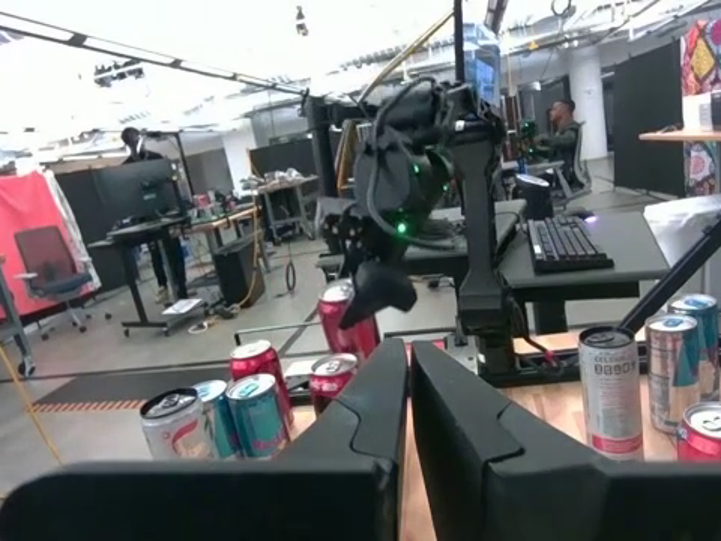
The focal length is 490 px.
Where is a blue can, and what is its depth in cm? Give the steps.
Location: (254, 397)
Opposite edges: (236, 422), (280, 411)
Size in the image = sqrt((280 - 236)^2 + (422 - 411)^2) = 45 px
Physical size: about 4.5 cm
Depth = focal length * physical size / size in the image = 490 * 4.5 / 45 = 49.0 cm
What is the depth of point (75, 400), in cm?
320.7
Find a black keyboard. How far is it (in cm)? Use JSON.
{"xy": [564, 248], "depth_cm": 109.9}
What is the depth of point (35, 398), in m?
3.371
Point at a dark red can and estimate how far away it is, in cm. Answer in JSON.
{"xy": [254, 359], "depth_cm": 62.7}
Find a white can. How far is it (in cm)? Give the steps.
Location: (607, 343)
Opposite edges: (583, 395), (638, 391)
Size in the image = sqrt((638 - 583)^2 + (395 - 391)^2) = 55 px
Physical size: about 5.4 cm
Depth = focal length * physical size / size in the image = 490 * 5.4 / 55 = 48.1 cm
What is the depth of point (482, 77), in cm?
109.0
